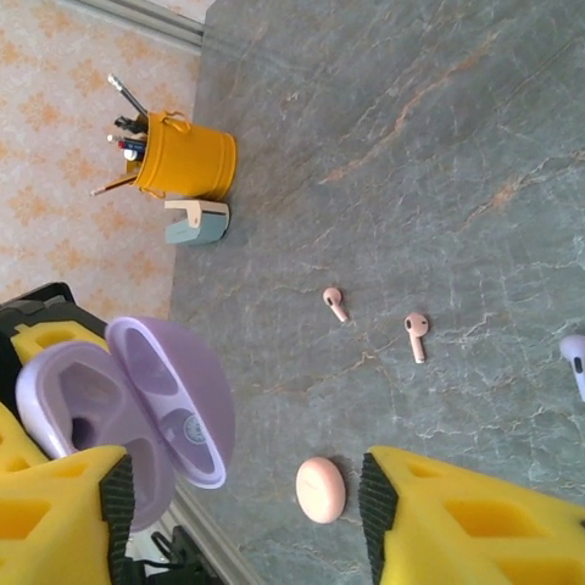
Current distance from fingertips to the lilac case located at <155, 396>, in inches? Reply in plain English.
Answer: Straight-line range from the fingertips to the lilac case located at <155, 396>: 1.5 inches.
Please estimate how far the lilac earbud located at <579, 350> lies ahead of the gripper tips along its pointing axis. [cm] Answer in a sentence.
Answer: To be level with the lilac earbud located at <579, 350>, the gripper must still advance 12.2 centimeters.
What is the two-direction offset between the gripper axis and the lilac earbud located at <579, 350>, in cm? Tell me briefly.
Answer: It's 16.0 centimeters right and 5.3 centimeters down.
